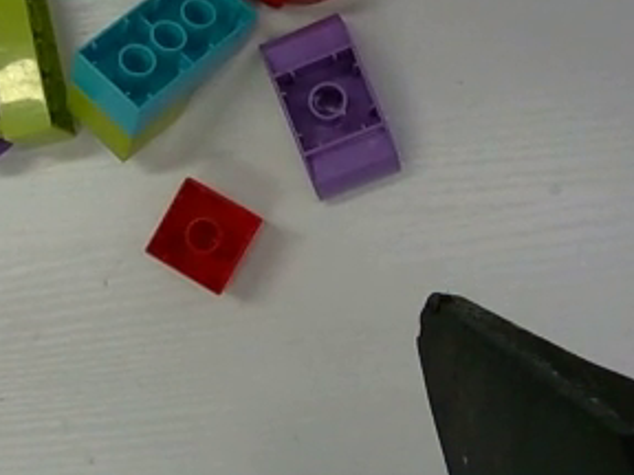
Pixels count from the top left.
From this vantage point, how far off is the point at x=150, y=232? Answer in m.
0.329 m.
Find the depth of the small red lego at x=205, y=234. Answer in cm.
31.1 cm.
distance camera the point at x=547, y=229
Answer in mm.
327 mm.
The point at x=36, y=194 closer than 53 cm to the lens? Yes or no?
Yes.
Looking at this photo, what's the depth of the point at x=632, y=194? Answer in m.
0.326 m.
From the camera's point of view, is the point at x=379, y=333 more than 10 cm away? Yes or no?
Yes.
